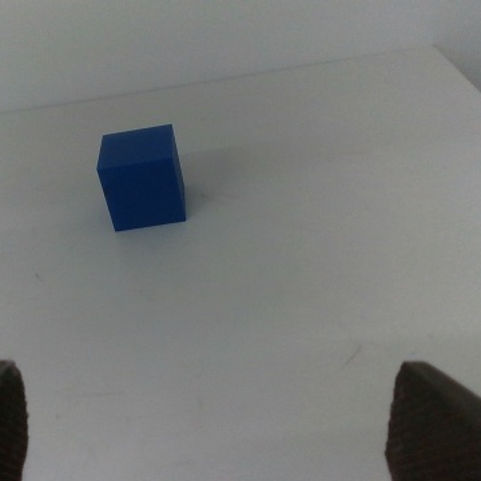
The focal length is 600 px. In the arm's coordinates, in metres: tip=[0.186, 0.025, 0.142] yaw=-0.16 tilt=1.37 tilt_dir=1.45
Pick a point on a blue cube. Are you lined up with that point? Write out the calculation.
Blue cube: pixel (140, 175)
Going straight down, the gripper lands: below the image
Gap right in the image ≈ -0.048 m
Gap up in the image ≈ 0.276 m
Image right, in the arm's axes = (cos(yaw), sin(yaw)) = (cos(-0.16), sin(-0.16)) = (0.987, -0.159)
Image up, in the arm's axes = (-sin(yaw), cos(yaw)) = (0.159, 0.987)
Move = gap right * image right + gap up * image up = -0.048 * (0.987, -0.159) + 0.276 * (0.159, 0.987) = (-0.003, 0.280) m
New position = tip + move = (0.186, 0.025) + (-0.003, 0.280) = (0.183, 0.305) m
Distance to move = sqrt((-0.003)^2 + 0.280^2) = 0.280 m
Lined up (within 0.02 m)? 0.280 >= 0.02, so no
